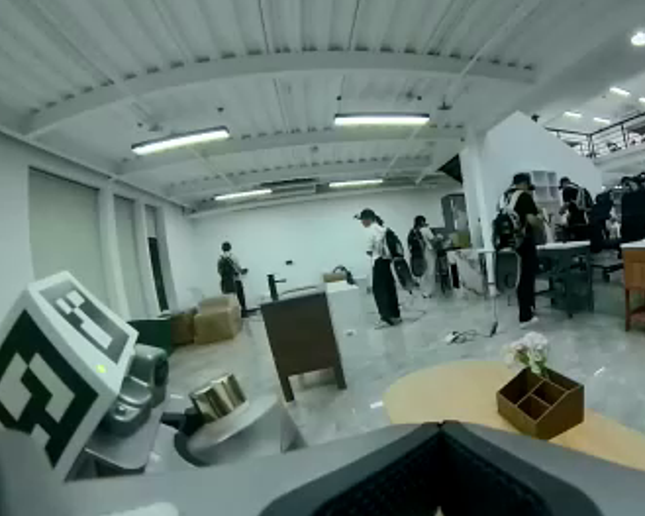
**Does this frame include the wooden box? Format: JSON**
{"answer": true}

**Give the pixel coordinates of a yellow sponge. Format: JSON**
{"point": null}

